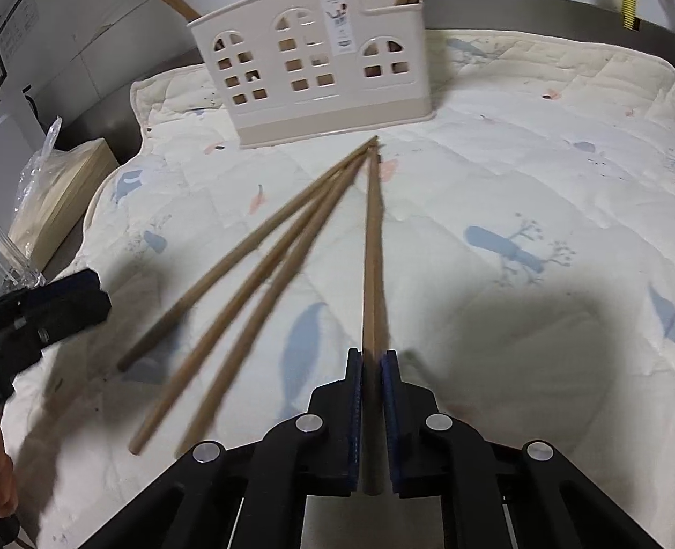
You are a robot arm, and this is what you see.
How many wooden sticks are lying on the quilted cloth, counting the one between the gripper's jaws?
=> Four
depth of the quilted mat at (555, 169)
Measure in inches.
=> 7.3
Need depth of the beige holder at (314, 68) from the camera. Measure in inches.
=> 9.1
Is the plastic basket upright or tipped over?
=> Upright
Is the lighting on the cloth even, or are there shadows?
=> Uneven, with soft shadows
